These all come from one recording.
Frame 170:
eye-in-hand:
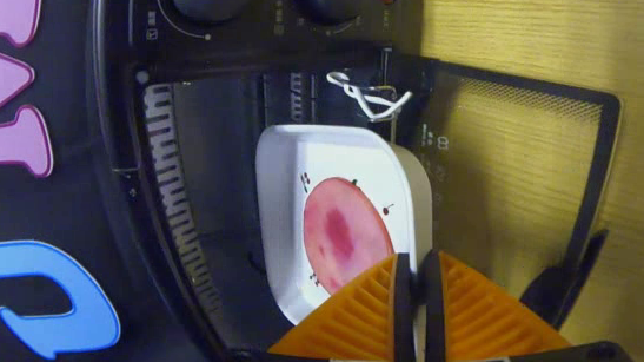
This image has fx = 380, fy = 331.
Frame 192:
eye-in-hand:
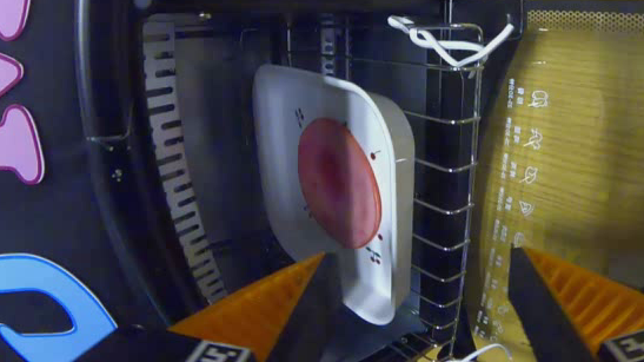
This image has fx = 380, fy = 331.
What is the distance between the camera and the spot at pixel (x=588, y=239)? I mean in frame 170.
about 14.7 centimeters

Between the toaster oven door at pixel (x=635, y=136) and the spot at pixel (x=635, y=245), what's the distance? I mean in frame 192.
about 5.9 centimeters

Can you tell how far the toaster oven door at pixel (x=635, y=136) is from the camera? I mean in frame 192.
about 11.9 centimeters

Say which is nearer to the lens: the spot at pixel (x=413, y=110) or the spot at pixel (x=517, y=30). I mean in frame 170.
the spot at pixel (x=517, y=30)

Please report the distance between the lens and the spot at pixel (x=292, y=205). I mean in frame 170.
about 26.6 centimeters

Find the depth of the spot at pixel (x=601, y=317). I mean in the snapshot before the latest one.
about 14.8 centimeters

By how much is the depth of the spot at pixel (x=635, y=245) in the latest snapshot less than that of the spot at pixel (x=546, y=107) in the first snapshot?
2.9 centimeters

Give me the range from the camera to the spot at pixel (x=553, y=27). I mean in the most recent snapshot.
about 13.6 centimeters

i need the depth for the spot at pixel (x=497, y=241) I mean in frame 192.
about 18.6 centimeters

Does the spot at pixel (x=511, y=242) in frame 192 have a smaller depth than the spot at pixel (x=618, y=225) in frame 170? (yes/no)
no

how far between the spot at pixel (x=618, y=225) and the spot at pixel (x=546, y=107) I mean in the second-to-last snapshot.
about 7.7 centimeters

